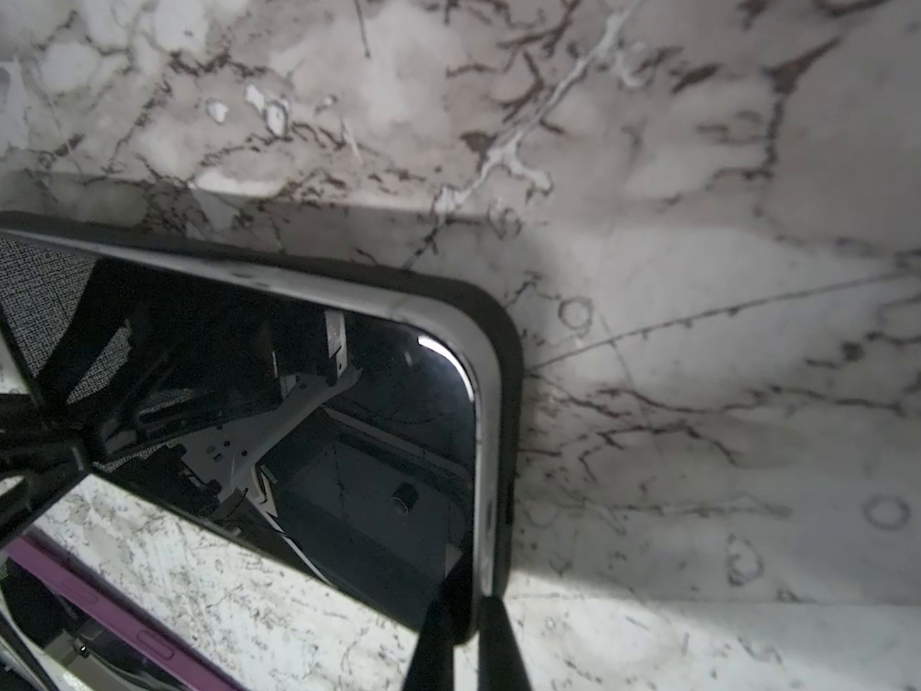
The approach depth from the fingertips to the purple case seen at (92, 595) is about 7.3 cm.
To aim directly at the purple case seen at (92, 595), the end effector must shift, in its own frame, down.
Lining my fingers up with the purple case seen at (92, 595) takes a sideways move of 15.3 cm left.
